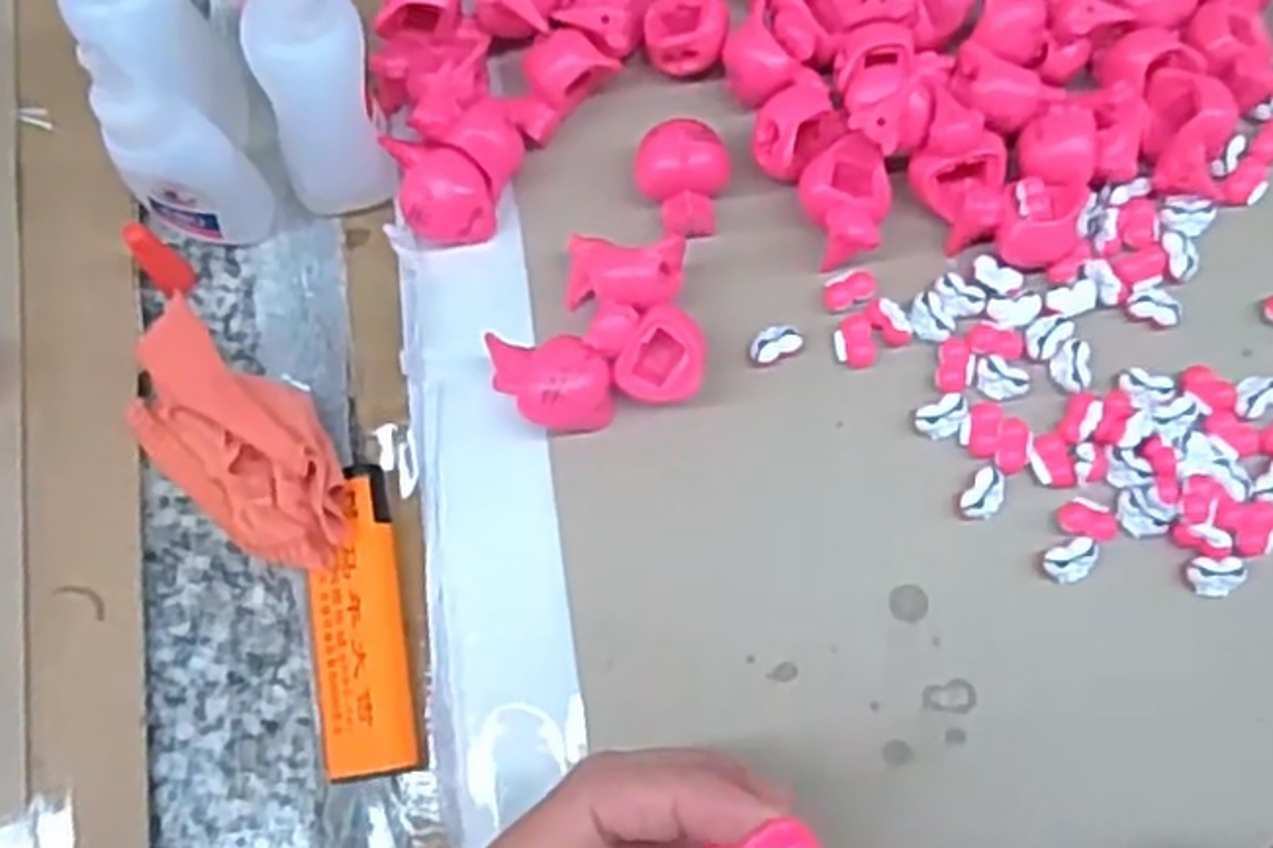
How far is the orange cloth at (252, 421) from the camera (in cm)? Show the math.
Endpoints: (139, 339), (345, 541)
True span ≈ 7.6 cm
Span in the image = sqrt((345 - 139)^2 + (541 - 339)^2) = 289 px
Focal length ≈ 1160 px
Distance from the camera = focal length * true span / span in the image = 1160 * 7.6 / 289 = 30.5 cm
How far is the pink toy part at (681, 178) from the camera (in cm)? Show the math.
Endpoints: (681, 118), (681, 237)
True span ≈ 3.3 cm
Span in the image = 237 - 118 = 119 px
Distance from the camera = focal length * true span / span in the image = 1160 * 3.3 / 119 = 32.2 cm
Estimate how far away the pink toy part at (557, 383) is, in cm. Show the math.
Endpoints: (492, 383), (612, 383)
True span ≈ 3.2 cm
Span in the image = 612 - 492 = 120 px
Distance from the camera = focal length * true span / span in the image = 1160 * 3.2 / 120 = 30.9 cm
